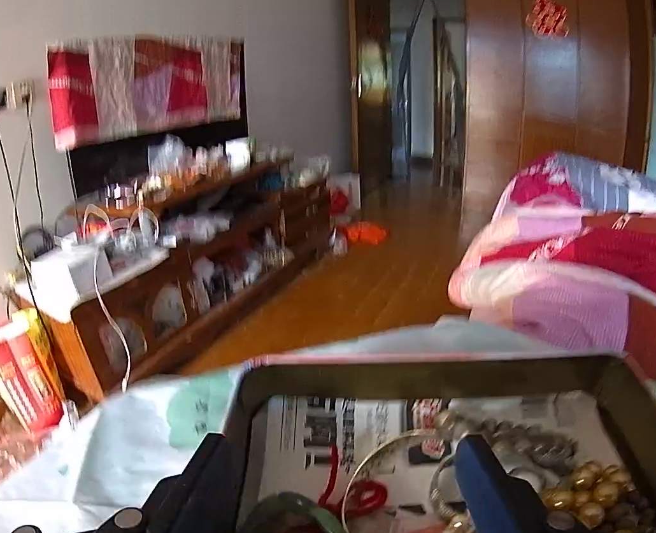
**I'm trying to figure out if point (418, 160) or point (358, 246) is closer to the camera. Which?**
Point (358, 246)

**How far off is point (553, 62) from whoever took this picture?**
Approx. 6.9 feet

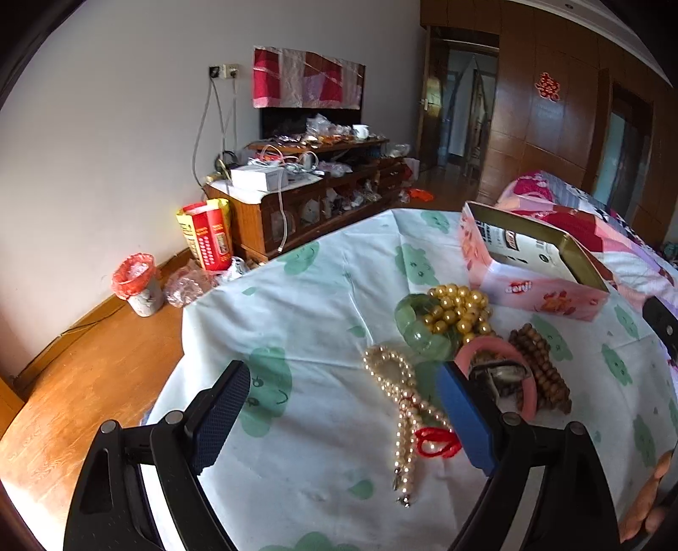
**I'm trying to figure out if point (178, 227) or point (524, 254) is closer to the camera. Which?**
Point (524, 254)

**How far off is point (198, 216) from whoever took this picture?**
Approx. 3.3 feet

